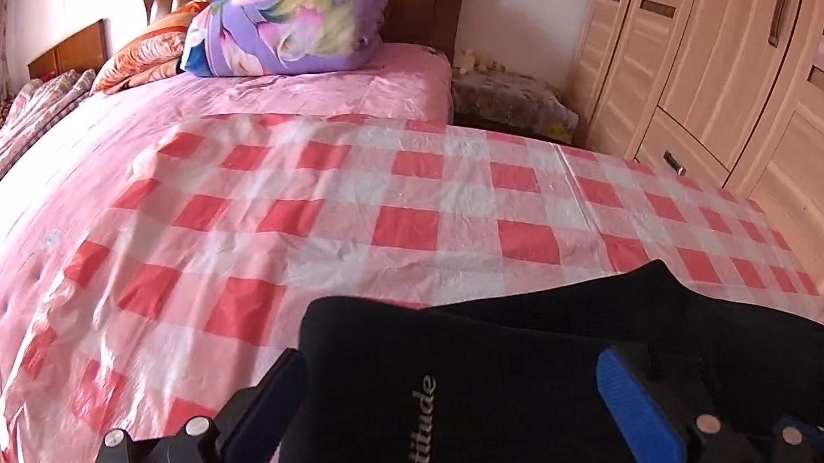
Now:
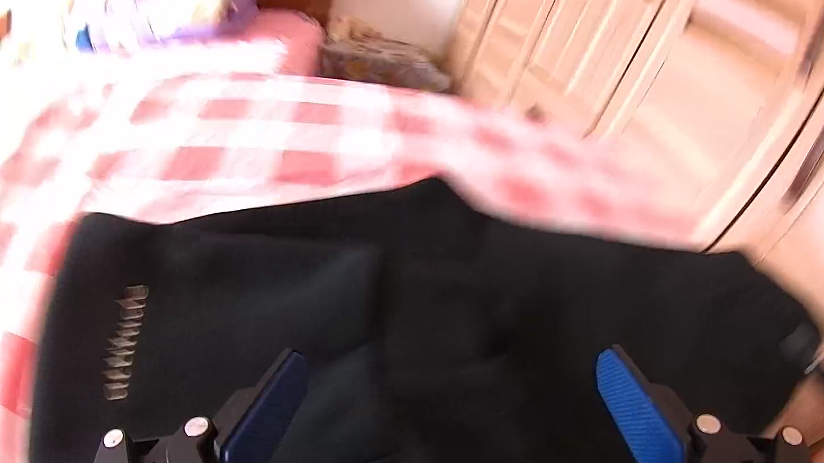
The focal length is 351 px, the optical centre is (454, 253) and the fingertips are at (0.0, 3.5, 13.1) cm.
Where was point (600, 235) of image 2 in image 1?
[767, 313]
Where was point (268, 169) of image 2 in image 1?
[491, 242]
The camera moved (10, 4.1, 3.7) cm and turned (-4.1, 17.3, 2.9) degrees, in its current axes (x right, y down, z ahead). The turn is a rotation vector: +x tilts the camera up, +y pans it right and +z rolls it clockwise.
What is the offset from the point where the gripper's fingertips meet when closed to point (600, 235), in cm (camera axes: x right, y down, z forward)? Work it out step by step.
Same point in image 1: (767, 313)
Lens distortion: too large to triangulate
Estimated depth: about 29.4 cm
Right of the camera: about 13.0 cm
Down from the camera: about -1.6 cm
Offset = (right, down, depth) - fingertips = (13.0, -1.6, 29.4) - (0.0, 3.5, 13.1) = (13.0, -5.1, 16.3) cm
Would closing now pinch that exact spot? no
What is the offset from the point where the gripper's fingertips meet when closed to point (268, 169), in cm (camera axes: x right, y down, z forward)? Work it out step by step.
Same point in image 1: (491, 242)
Lens distortion: too large to triangulate
Estimated depth: about 26.7 cm
Right of the camera: about -16.1 cm
Down from the camera: about -7.3 cm
Offset = (right, down, depth) - fingertips = (-16.1, -7.3, 26.7) - (0.0, 3.5, 13.1) = (-16.1, -10.8, 13.6) cm
Would closing now pinch that exact spot? no
